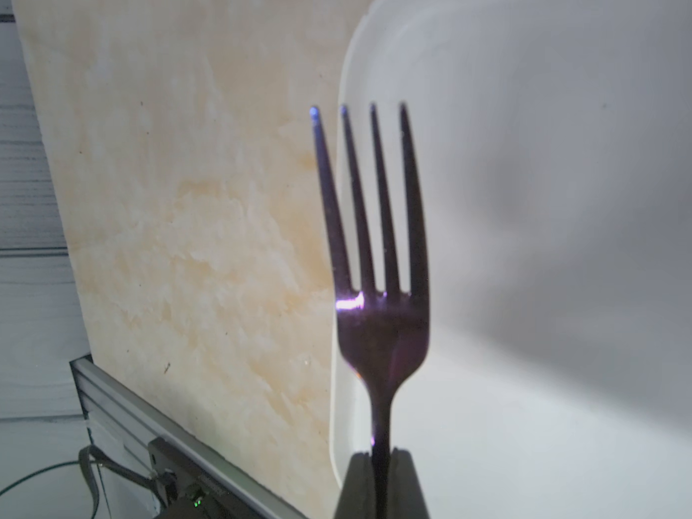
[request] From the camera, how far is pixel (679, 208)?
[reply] 0.076 m
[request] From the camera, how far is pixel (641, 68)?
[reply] 0.075 m
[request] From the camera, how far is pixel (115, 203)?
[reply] 0.298 m
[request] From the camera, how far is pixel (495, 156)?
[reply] 0.101 m
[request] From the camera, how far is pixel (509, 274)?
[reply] 0.107 m
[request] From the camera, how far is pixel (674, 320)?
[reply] 0.081 m
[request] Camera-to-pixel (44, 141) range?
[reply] 0.360 m
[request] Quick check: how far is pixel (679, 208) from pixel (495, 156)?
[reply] 0.049 m
